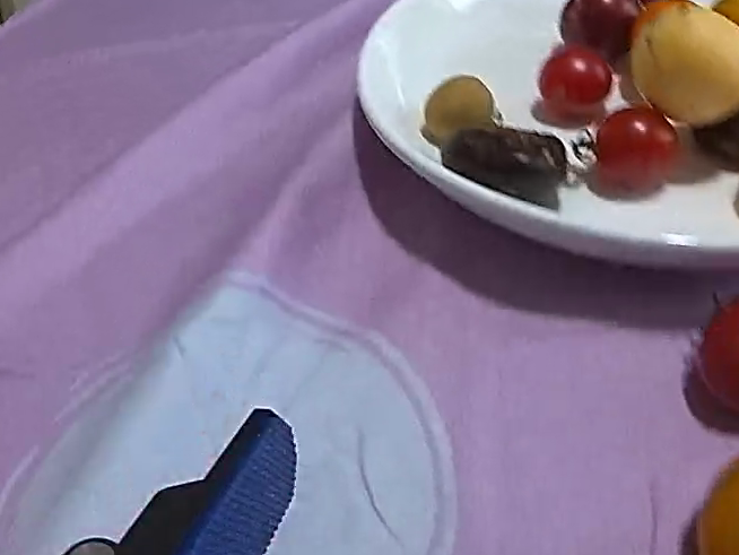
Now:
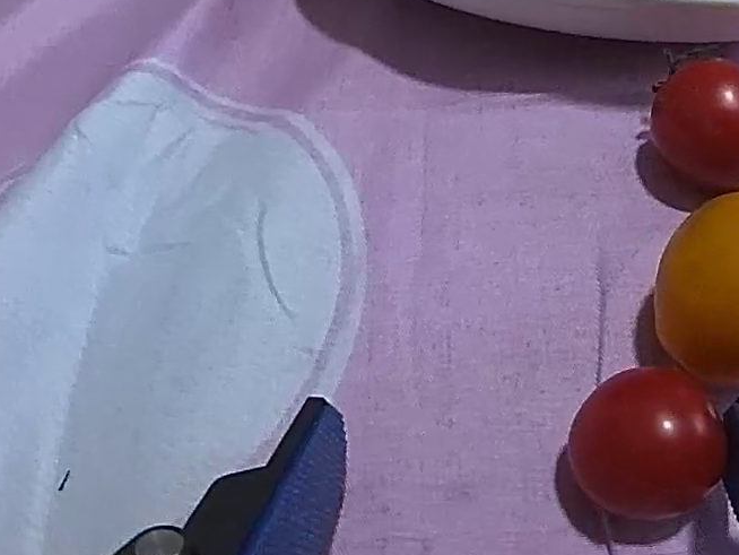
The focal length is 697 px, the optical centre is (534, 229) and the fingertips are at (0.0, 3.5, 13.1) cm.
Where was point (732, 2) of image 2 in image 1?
out of view
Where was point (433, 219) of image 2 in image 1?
[510, 450]
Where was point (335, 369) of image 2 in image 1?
out of view
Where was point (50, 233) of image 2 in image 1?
[164, 443]
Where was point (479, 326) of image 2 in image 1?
[553, 549]
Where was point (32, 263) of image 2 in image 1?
[155, 477]
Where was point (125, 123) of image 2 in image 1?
[223, 338]
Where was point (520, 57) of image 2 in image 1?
[578, 278]
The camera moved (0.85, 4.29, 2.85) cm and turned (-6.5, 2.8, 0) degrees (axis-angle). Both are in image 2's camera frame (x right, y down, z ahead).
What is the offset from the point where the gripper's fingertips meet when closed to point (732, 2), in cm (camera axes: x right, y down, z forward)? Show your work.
Match in image 1: out of view, so can't triangulate
Depth ≈ 17.3 cm
Right of the camera ≈ 5.3 cm
Down from the camera ≈ -6.0 cm
From the fingertips = (right, down, depth) - fingertips = (5.3, -6.0, 17.3) - (0.0, 3.5, 13.1) = (5.3, -9.5, 4.2) cm
Between the fingers? no
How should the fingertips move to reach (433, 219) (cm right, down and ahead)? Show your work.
Match in image 1: (510, 450)
Lens distortion: small
Corrected for the turn = (510, 450) rotated by (6.5, -2.8, 0) degrees = (477, 366)
Parallax in y = 366 - 219 = 147 px
Pixels from centre = 366 - 229 = 137 px
Depth = (focal length · move down - pixels from centre · move ahead) / parallax = (697 · 4.29 - 137 · 2.85) / 147 = (2990.13 - 390.45) / 147 = 2599.68 / 147 = 17.7 cm
Right of the camera = (x - centre x) · depth / focal length = (433 - 534) · 17.7 / 697 = -2.6 cm
Down from the camera = (y - centre y) · depth / focal length = (219 - 229) · 17.7 / 697 = -0.3 cm
From the fingertips = (right, down, depth) - fingertips = (-2.6, -0.3, 17.7) - (0.0, 3.5, 13.1) = (-2.6, -3.8, 4.6) cm
Between the fingers? no
